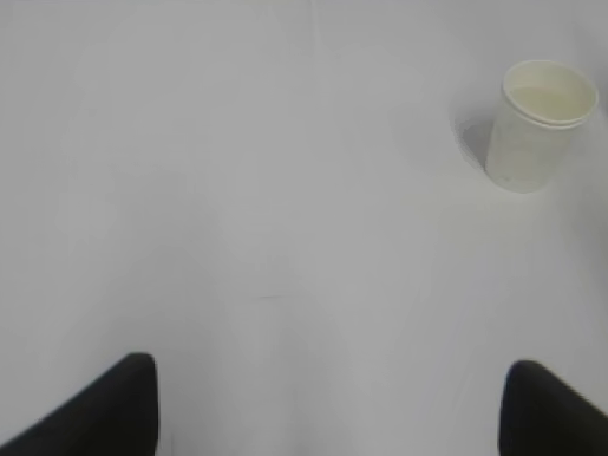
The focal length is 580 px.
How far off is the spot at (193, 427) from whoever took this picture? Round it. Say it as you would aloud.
Thirty-five centimetres
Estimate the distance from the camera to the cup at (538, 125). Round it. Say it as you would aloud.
Forty-two centimetres
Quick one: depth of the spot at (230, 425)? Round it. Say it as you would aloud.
Thirty-five centimetres
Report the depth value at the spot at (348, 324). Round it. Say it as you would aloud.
Forty centimetres
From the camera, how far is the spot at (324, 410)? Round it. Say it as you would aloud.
Thirty-six centimetres
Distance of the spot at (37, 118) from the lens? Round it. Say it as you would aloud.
Fifty-three centimetres
